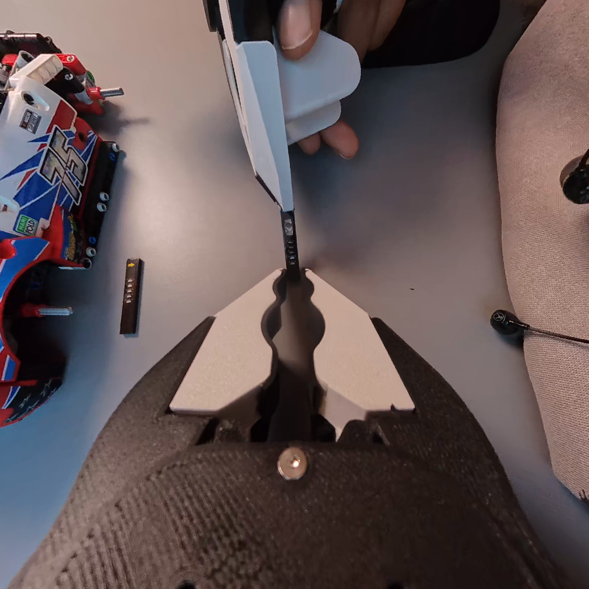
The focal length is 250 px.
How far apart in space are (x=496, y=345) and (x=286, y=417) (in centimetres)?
12.8

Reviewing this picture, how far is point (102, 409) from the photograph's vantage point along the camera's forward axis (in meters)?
0.14

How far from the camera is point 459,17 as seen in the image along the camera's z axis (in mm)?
180

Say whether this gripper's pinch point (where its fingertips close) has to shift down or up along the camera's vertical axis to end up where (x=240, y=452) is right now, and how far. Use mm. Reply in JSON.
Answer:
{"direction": "down", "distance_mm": 47}

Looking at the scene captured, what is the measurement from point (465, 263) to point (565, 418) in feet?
0.30

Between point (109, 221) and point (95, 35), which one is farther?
point (95, 35)

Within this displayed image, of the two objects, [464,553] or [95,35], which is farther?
[95,35]

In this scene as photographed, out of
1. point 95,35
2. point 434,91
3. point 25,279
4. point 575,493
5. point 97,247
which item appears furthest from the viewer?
point 95,35

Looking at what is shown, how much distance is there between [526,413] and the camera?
13.5cm

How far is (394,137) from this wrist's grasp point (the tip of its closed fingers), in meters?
0.13

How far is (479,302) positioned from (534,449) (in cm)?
8.0

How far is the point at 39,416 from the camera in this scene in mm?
139

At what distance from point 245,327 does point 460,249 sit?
147 millimetres

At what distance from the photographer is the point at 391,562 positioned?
3.9 centimetres

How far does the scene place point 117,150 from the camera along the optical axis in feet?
0.58

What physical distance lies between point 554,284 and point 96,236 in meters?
0.27

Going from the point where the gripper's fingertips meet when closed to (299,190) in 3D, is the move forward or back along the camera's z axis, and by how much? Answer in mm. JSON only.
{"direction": "forward", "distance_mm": 19}

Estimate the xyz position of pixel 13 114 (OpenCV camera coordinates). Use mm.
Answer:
(-148, -95, 130)

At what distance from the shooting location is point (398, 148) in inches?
6.98

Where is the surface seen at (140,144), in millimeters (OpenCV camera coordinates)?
(-114, -111, 183)

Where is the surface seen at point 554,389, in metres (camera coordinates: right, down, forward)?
(0.132, 0.048, 0.125)

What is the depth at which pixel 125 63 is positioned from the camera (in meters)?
0.20

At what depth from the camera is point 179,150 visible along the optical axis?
18.1 cm

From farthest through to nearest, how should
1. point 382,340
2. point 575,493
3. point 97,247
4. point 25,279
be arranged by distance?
point 97,247, point 25,279, point 575,493, point 382,340

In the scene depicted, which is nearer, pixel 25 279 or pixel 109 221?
pixel 25 279

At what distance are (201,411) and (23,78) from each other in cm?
20.6

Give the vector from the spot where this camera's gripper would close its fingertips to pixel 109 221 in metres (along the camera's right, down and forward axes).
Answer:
(-0.126, -0.035, 0.016)
